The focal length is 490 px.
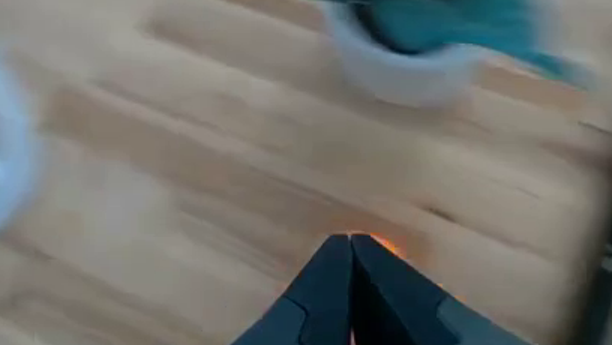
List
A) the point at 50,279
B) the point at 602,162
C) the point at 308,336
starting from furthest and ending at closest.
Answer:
1. the point at 50,279
2. the point at 602,162
3. the point at 308,336

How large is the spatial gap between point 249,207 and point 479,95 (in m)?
0.168

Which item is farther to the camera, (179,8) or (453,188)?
(179,8)

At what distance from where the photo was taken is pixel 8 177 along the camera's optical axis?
0.352 meters

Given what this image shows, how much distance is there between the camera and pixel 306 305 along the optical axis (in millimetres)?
71

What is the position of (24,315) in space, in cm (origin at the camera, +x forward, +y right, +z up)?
(33.4, -19.4, -9.9)

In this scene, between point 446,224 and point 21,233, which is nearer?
point 446,224

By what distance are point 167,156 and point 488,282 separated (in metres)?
0.227

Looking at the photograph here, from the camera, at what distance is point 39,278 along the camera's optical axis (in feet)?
1.105

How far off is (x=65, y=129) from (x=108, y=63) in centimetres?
5.7

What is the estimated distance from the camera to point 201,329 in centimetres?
31.6

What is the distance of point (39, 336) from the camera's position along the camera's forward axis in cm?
33.0

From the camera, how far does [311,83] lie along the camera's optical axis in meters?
0.334

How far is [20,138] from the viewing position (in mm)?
356

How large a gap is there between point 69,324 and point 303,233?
0.564ft

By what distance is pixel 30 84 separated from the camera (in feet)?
1.188

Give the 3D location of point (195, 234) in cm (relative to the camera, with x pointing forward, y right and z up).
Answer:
(32.7, -7.4, -4.2)

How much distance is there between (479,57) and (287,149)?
0.141 m

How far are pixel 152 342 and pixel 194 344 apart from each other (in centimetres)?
2.9

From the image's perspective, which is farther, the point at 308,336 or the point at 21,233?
the point at 21,233

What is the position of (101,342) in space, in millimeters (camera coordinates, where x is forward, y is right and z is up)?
(324, -137, -114)

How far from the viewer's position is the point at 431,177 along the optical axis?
12.32 inches

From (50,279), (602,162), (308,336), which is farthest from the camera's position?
(50,279)
